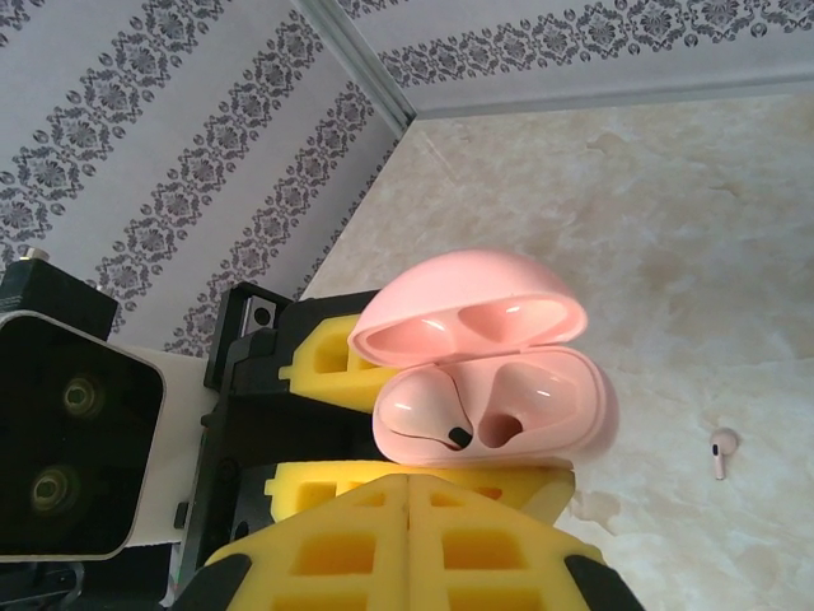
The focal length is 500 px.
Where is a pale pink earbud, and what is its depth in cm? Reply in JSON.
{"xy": [422, 407], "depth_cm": 10.1}
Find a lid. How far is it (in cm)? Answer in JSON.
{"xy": [467, 304], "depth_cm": 8.9}
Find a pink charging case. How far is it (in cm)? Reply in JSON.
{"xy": [490, 391], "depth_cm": 9.7}
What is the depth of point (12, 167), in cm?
55.7
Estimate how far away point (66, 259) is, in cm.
61.1
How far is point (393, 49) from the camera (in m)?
0.767
